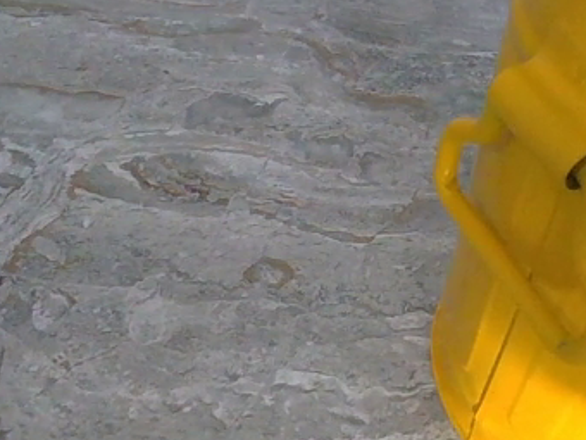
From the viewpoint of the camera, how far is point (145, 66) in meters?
0.272

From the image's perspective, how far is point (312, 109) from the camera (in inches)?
9.87

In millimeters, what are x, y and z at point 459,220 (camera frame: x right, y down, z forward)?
(29, 0, 117)

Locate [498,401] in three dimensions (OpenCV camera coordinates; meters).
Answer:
(0.043, 0.037, 0.135)

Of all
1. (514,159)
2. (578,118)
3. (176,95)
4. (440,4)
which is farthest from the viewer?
(440,4)

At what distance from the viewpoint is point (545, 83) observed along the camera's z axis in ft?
0.294

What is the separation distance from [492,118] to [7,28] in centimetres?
24.6

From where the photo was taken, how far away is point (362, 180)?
224 mm

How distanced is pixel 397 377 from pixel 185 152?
111mm

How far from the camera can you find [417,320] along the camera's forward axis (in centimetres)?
18.5

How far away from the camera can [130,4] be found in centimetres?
30.5

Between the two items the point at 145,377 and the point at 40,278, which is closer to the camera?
the point at 145,377

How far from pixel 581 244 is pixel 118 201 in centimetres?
16.2

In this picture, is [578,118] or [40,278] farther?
[40,278]

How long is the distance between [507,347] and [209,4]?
0.742 ft

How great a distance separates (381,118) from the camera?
24.7 centimetres

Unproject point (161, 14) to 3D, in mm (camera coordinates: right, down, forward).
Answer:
(-55, -86, 298)

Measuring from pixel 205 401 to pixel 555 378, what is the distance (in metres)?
0.089

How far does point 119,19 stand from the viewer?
11.65 inches

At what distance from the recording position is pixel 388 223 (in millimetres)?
210

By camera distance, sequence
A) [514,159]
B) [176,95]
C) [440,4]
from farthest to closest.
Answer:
[440,4], [176,95], [514,159]

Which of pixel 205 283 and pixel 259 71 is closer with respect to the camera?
pixel 205 283

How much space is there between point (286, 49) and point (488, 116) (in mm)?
181
